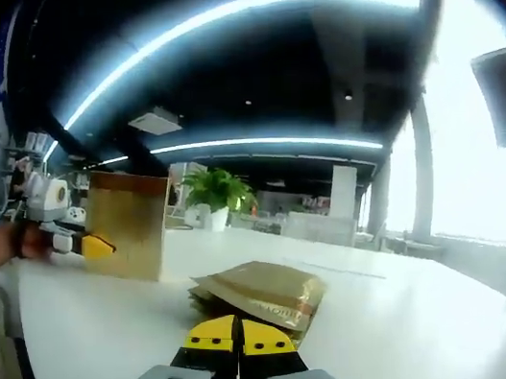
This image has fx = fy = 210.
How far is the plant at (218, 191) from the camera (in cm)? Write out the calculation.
Actual size ≈ 19.0 cm
Edges: (217, 169), (220, 209)
Apparent size = sqrt((220 - 217)^2 + (209 - 169)^2) = 40 px
Depth = focal length * actual size / apparent size = 210 * 19.0 / 40 = 99.8 cm
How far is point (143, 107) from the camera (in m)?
3.200
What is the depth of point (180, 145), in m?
4.842
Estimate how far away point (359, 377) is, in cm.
10.5
